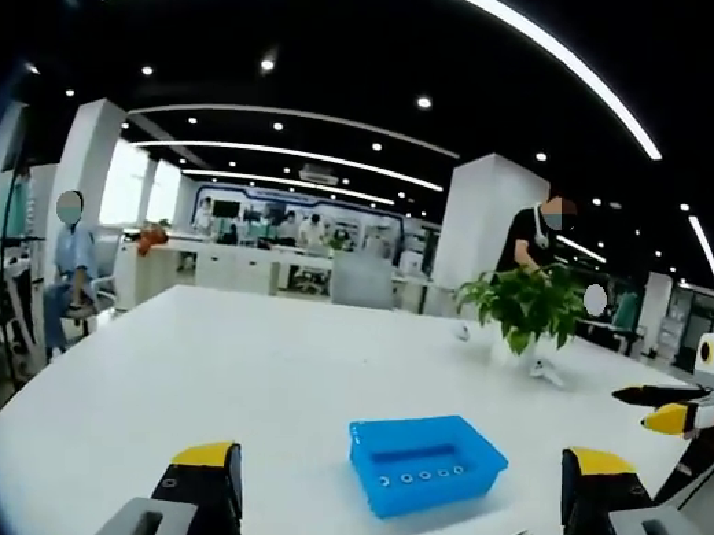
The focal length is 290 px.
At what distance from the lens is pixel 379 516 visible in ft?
0.699

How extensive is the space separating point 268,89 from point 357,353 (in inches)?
132.93

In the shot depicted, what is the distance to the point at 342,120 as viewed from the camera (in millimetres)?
3464

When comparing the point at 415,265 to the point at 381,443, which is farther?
the point at 415,265

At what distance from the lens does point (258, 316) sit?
850 mm

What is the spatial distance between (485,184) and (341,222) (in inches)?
114.68

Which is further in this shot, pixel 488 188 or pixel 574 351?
pixel 488 188

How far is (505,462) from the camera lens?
0.815 ft

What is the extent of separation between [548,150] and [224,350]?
11.491ft

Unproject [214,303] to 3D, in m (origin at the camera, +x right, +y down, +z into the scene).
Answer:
(-0.478, 0.104, 0.883)

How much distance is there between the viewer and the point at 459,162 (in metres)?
3.935

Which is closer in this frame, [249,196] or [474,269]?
[474,269]

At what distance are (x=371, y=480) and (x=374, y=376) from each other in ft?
1.161

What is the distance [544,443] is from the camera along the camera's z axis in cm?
35.3

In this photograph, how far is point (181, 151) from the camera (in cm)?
472.7

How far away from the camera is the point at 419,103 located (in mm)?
2752

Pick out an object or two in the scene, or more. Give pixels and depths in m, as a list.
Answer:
- white worktop (264, 365): 0.540 m
- blue container (463, 442): 0.326 m

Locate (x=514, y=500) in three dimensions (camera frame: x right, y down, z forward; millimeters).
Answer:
(184, 284, 231)
